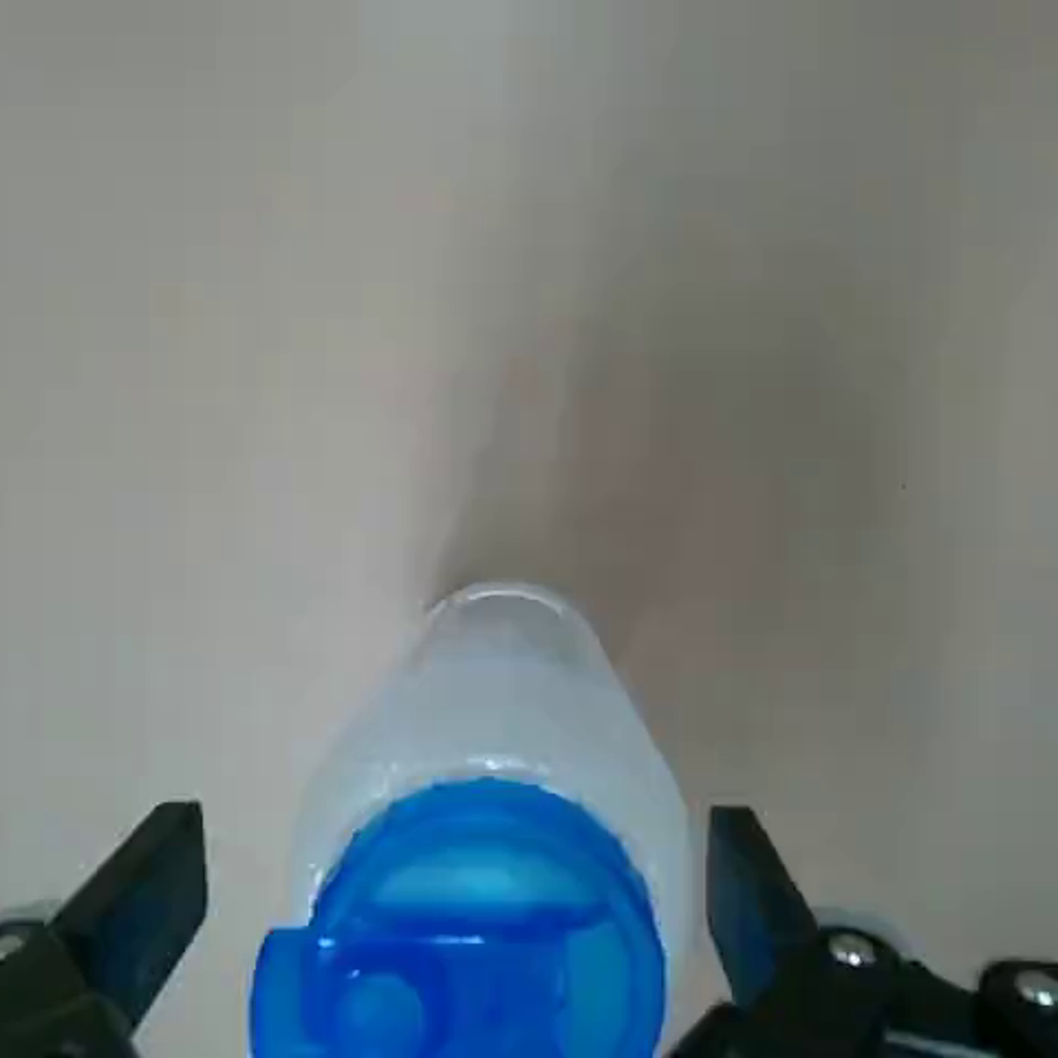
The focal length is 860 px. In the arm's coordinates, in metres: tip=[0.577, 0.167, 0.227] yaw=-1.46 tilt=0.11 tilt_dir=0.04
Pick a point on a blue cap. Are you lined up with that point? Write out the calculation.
Blue cap: at (461, 929)
Where the gripper would land: (461, 818)
Offset right in the picture ~ 0.002 m
Offset up in the picture ~ -0.010 m
Picture right, in the arm's axes = (cos(yaw), sin(yaw)) = (cos(-1.46), sin(-1.46)) = (0.111, -0.994)
Picture up, in the arm's axes = (-sin(yaw), cos(yaw)) = (0.994, 0.111)
Move = offset right * picture right + offset up * picture up = 0.002 * (0.111, -0.994) + (-0.010) * (0.994, 0.111) = (-0.010, -0.003) m
New position = tip + move = (0.577, 0.167) + (-0.010, -0.003) = (0.567, 0.164) m
Length of the move = sqrt((-0.010)**2 + (-0.003)**2) = 0.010 m
Lined up (within 0.02 m)? 0.010 < 0.02, so yes
